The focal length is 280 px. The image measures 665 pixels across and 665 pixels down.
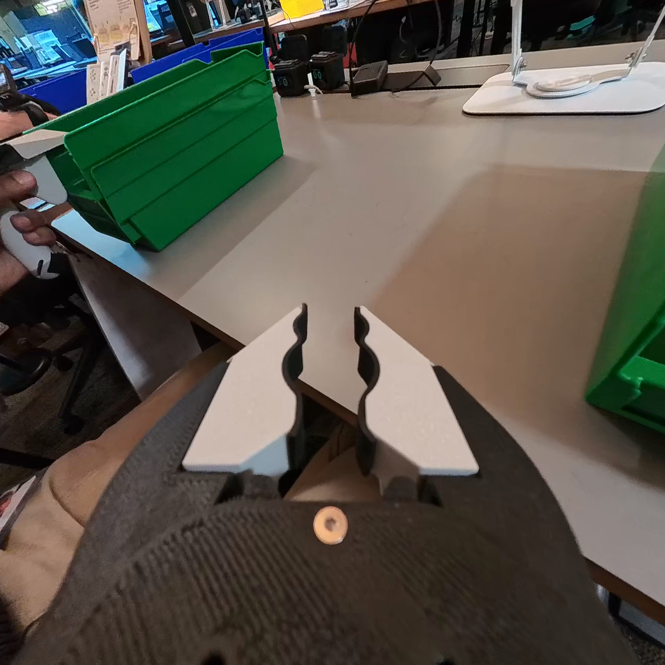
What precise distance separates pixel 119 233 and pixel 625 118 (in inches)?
24.13

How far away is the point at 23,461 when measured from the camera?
25.85 inches

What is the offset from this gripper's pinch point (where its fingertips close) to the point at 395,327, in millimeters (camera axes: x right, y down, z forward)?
(48, 10, 61)

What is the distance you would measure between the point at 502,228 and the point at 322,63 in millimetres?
616

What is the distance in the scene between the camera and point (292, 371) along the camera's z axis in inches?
4.02

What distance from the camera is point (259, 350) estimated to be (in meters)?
0.099

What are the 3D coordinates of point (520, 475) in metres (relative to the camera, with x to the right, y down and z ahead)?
(0.042, 0.032, 0.062)

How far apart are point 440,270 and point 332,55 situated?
66.0 cm

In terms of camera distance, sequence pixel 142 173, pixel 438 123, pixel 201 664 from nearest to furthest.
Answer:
pixel 201 664 → pixel 142 173 → pixel 438 123

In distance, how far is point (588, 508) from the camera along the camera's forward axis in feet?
0.428

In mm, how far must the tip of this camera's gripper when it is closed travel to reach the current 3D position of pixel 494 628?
129

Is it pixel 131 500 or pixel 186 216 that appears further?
pixel 186 216

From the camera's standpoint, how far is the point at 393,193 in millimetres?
327

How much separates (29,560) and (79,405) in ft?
4.160

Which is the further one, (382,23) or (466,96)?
(382,23)

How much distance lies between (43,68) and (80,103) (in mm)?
4771

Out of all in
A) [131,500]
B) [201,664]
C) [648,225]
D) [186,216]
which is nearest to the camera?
[201,664]

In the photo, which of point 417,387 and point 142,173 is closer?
point 417,387

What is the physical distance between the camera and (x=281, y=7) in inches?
70.21

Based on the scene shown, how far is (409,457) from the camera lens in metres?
0.065

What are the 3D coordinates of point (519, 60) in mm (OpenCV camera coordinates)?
(277, -404, 415)

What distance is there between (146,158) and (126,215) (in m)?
0.065

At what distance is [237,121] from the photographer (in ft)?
1.214

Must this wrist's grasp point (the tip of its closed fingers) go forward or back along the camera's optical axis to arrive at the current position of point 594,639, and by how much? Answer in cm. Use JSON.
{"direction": "back", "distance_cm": 11.2}

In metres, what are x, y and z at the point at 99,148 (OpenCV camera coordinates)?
(-0.222, -0.176, 0.266)

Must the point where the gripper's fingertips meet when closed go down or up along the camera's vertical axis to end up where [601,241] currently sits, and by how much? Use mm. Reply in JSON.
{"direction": "up", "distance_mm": 58}

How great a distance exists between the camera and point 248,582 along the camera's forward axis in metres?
0.043
